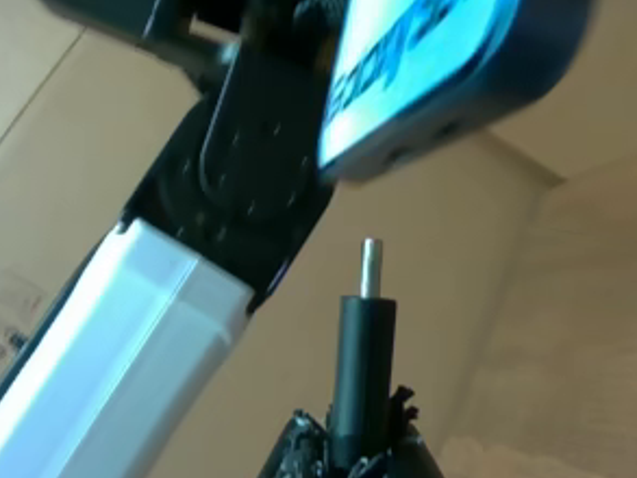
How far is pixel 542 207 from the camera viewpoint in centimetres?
101.7

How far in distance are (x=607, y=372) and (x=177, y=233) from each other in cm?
57.6

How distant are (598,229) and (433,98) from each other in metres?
0.844

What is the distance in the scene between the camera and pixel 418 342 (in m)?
0.972

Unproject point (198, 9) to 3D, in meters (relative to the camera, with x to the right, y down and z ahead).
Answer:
(-0.043, -0.083, 0.254)

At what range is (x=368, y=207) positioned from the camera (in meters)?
0.981

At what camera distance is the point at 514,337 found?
35.68 inches

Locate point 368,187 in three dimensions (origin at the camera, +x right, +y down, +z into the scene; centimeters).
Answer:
(7.2, -7.3, 98.5)

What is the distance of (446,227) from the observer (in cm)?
100.6

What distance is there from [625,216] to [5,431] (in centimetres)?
72.3

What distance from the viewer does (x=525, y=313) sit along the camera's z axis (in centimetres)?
91.0

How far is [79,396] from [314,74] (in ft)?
0.428

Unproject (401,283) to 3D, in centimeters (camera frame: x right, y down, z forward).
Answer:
(11.6, 6.0, 97.8)

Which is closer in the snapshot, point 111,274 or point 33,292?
point 111,274

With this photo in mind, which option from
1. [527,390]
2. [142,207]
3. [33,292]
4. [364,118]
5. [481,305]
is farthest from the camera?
[481,305]

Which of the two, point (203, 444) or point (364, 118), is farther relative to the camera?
point (203, 444)

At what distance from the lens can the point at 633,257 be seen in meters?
0.741

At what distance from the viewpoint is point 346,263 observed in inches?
37.89

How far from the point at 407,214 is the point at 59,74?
0.490 m

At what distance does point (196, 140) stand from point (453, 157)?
2.727 feet

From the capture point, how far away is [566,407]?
722 mm

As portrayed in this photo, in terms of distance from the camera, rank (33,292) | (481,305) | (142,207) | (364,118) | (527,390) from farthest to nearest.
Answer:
(481,305), (33,292), (527,390), (142,207), (364,118)

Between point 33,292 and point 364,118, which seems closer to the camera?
point 364,118
